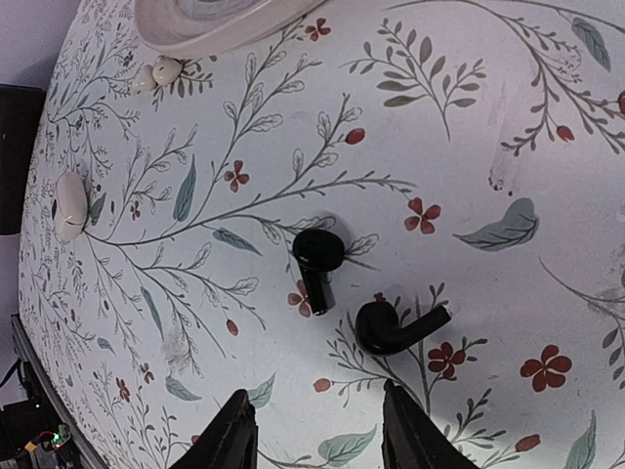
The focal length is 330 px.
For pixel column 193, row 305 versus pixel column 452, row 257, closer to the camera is pixel column 452, row 257.
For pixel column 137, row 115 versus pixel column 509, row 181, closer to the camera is pixel column 509, row 181.
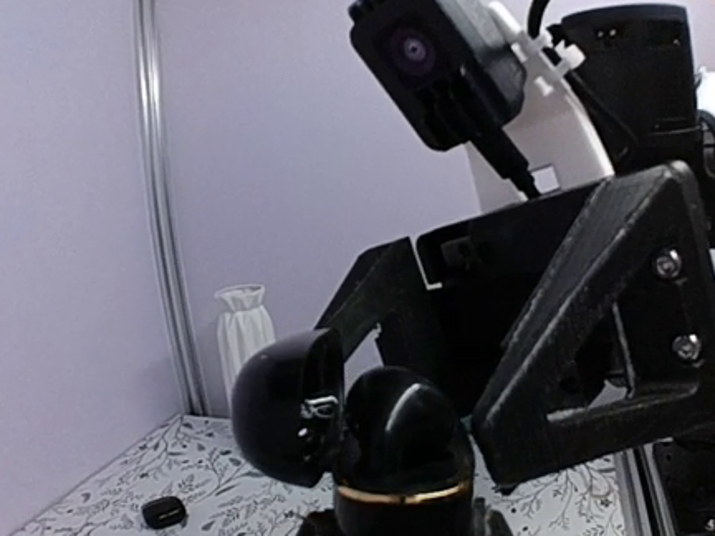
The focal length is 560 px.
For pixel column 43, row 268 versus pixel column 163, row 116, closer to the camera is pixel column 43, row 268.
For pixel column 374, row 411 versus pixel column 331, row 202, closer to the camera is pixel column 374, row 411.
